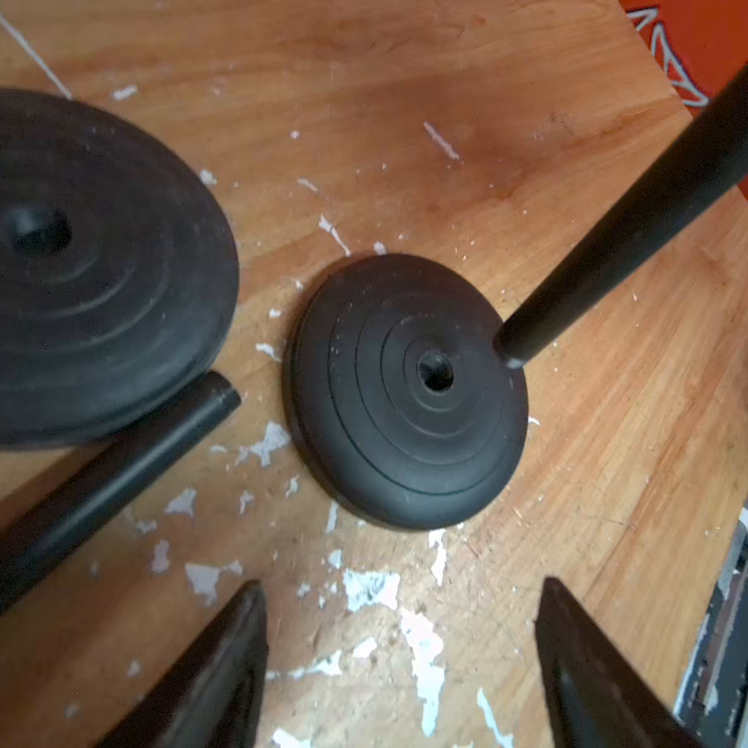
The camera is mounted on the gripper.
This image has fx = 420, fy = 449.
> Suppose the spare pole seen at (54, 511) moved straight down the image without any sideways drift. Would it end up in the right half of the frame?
no
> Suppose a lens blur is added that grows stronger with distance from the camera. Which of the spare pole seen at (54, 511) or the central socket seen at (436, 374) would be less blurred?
the spare pole
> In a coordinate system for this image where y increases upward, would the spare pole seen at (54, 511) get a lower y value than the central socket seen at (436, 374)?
yes
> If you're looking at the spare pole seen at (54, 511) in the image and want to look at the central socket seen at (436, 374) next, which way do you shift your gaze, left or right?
right
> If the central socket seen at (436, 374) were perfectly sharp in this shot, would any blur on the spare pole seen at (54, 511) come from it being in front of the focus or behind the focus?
in front of the focus
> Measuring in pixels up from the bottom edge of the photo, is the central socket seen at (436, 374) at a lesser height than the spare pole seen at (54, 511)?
no
